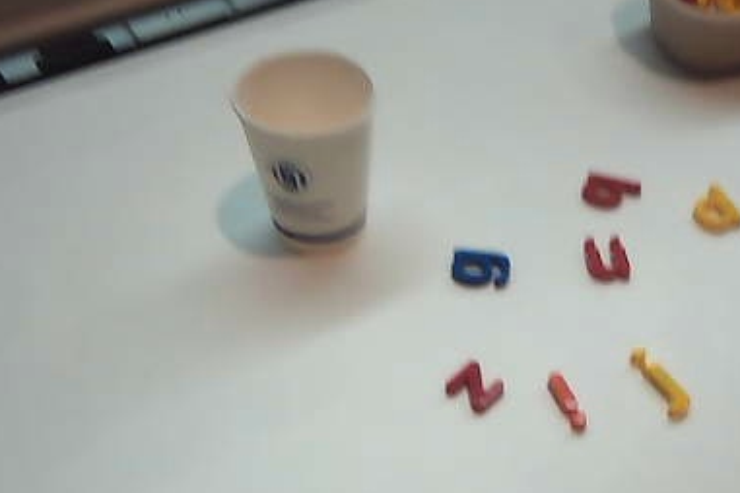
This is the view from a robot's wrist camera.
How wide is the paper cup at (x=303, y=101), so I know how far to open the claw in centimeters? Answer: 6cm
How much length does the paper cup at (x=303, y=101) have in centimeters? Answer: 10cm
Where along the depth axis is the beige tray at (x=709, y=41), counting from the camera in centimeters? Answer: 56cm
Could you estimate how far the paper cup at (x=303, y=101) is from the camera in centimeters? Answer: 47cm
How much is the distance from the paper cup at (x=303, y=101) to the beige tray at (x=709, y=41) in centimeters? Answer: 27cm
